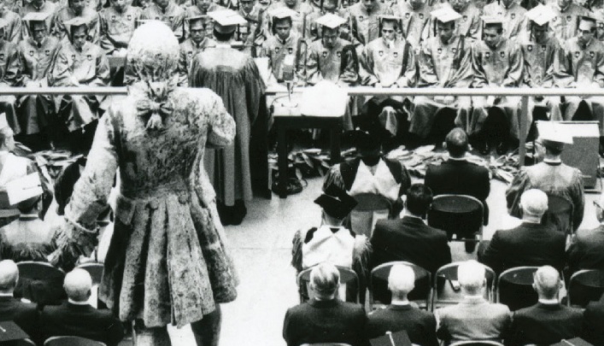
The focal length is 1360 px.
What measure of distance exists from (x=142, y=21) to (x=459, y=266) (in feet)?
21.3

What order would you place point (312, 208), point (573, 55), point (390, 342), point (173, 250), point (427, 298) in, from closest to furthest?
point (173, 250), point (390, 342), point (427, 298), point (312, 208), point (573, 55)

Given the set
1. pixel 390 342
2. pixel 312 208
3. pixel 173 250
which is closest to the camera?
pixel 173 250

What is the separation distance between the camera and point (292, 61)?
12429 mm

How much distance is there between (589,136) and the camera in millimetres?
10435

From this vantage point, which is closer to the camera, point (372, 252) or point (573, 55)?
point (372, 252)

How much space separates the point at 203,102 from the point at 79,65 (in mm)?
8006

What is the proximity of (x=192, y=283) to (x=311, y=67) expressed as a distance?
7.40 meters

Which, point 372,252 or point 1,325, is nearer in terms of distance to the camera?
point 1,325

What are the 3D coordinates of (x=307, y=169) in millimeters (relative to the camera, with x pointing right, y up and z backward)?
(48, 27, -11003)

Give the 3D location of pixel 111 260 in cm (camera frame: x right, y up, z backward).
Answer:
(-76, -35, -540)

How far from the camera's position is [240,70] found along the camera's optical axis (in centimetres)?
993

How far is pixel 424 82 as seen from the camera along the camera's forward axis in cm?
1259

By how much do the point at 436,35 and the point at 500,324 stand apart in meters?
5.56

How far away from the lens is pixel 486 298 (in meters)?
8.52

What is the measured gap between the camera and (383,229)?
343 inches

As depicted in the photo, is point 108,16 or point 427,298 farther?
point 108,16

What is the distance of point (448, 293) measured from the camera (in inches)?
356

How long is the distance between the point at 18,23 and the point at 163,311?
28.6 feet

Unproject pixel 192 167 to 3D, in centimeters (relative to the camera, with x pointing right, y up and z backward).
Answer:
(-42, 2, -527)

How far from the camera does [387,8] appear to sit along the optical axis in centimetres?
1366

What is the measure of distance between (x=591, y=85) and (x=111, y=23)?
4.78m

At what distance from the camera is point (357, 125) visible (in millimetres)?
12022
